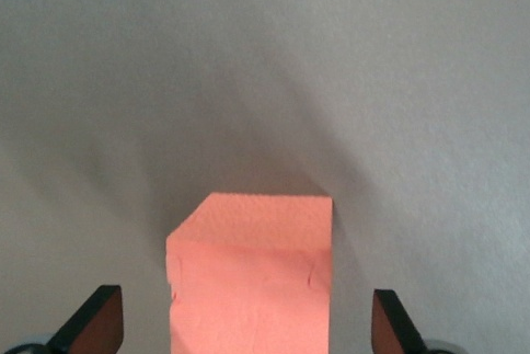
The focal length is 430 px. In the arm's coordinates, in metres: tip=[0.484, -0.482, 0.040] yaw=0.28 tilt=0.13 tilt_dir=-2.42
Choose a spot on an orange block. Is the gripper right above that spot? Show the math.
Orange block: at (251, 257)
Going straight down, the gripper lands at: (248, 313)
Gap right in the image ≈ 0.005 m
Gap up in the image ≈ 0.029 m
Image right, in the arm's axes = (cos(yaw), sin(yaw)) = (cos(0.28), sin(0.28)) = (0.961, 0.276)
Image up, in the arm's axes = (-sin(yaw), cos(yaw)) = (-0.276, 0.961)
Move = gap right × image right + gap up × image up = 0.005 × (0.961, 0.276) + 0.029 × (-0.276, 0.961) = (-0.003, 0.029) m
Target = tip + move = (0.484, -0.482) + (-0.003, 0.029) = (0.481, -0.453) m
Length of the move = √((-0.003)² + 0.029²) = 0.029 m
Lined up (within 0.02 m)? 0.029 ≥ 0.02, so no
